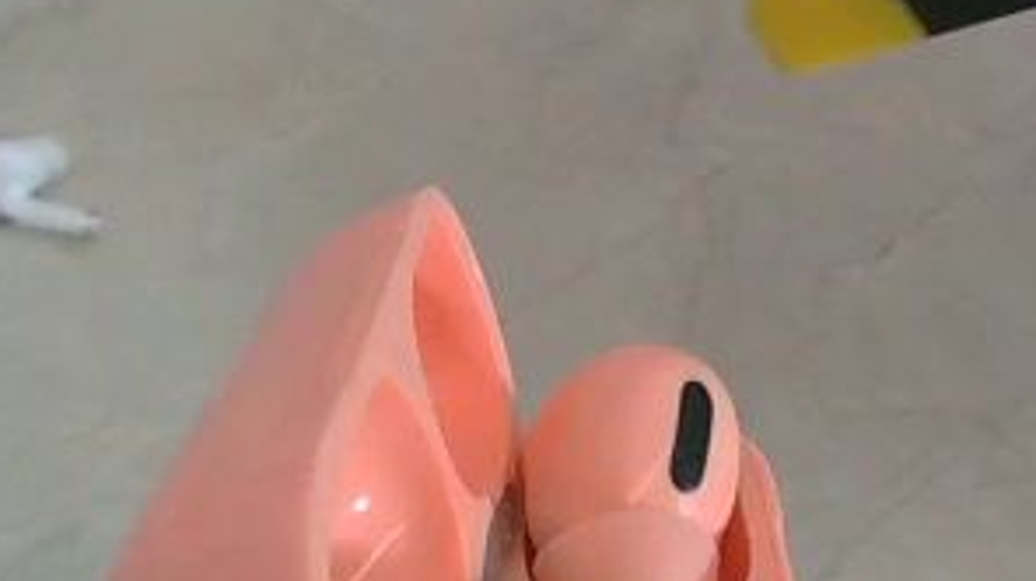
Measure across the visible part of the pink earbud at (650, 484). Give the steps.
Actual span: about 1.4 cm
Edges: (523, 484), (736, 484)
Apparent span = 736 - 523 = 213 px
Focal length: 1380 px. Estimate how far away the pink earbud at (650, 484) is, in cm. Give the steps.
Distance = focal length * actual span / apparent span = 1380 * 1.4 / 213 = 9.1 cm
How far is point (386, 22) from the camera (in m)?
0.409
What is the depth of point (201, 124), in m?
0.360
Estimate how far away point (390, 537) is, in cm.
7.5
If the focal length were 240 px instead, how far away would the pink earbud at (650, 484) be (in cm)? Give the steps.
Distance = focal length * actual span / apparent span = 240 * 1.4 / 213 = 1.6 cm
